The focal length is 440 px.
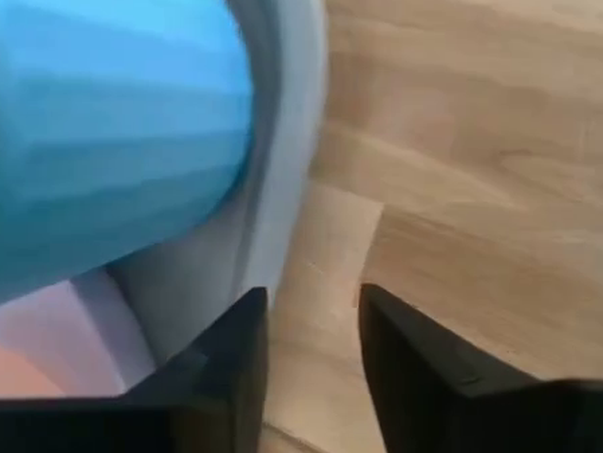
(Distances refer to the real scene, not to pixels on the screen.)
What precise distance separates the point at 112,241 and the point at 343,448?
4.27 inches

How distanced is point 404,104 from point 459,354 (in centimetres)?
7.0

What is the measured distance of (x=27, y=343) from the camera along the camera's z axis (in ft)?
0.532

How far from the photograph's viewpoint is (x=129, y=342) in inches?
5.43

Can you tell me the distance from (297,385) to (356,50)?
4.22 inches

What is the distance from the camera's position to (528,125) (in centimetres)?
10.7

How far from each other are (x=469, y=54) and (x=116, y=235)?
0.092 m

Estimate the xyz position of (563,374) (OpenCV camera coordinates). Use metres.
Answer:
(0.066, 0.038, 0.115)

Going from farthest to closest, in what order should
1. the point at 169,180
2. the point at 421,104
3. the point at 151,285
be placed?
the point at 151,285 → the point at 421,104 → the point at 169,180

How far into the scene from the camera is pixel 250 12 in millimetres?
115

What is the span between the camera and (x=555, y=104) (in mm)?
104

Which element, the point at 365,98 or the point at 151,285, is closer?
the point at 365,98

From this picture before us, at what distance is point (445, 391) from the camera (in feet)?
0.203

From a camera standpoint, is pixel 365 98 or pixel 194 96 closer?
pixel 194 96

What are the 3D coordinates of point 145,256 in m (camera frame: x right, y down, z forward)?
(-0.052, 0.010, 0.142)

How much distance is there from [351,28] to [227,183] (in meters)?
0.053

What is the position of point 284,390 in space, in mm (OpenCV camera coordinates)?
(-6, 57, 153)

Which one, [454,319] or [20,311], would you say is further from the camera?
[20,311]

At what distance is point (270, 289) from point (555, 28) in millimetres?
98

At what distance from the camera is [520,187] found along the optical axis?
0.362 ft

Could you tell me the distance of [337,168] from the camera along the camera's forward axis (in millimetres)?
128

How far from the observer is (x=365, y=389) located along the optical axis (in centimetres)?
13.9

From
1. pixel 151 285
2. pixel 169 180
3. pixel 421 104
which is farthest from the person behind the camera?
pixel 151 285
